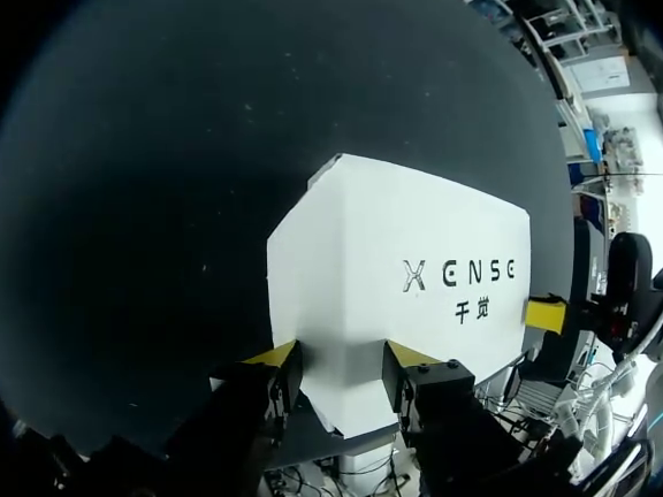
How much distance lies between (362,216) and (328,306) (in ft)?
0.14

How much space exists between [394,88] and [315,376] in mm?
212

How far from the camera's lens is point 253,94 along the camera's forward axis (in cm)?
12.4

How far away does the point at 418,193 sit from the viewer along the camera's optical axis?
121 millimetres

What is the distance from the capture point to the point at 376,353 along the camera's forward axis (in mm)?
109

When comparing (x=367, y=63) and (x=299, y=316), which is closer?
(x=299, y=316)

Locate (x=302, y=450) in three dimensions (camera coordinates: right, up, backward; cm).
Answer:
(-2.5, -15.6, -13.9)

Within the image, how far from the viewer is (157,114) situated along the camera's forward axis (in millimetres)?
102

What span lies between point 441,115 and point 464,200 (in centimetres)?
10.4

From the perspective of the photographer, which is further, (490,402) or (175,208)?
(490,402)

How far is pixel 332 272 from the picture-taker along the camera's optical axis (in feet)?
0.35

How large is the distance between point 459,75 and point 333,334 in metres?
0.30

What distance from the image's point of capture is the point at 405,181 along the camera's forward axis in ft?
0.39

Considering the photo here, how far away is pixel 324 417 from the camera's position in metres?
0.11

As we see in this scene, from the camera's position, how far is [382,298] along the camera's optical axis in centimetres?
11.1

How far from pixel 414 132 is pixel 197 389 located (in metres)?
0.24

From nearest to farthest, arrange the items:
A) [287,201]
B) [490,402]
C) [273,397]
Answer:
[273,397] < [287,201] < [490,402]

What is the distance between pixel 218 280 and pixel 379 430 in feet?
0.59

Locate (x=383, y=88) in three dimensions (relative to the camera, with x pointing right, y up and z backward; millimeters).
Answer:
(40, 128, -158)

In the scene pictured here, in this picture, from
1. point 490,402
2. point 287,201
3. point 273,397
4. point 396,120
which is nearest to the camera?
point 273,397

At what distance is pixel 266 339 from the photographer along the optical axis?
0.13 meters

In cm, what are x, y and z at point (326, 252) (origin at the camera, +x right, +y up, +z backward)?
(-0.2, -0.2, -10.8)

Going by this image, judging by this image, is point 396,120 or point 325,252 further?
point 396,120
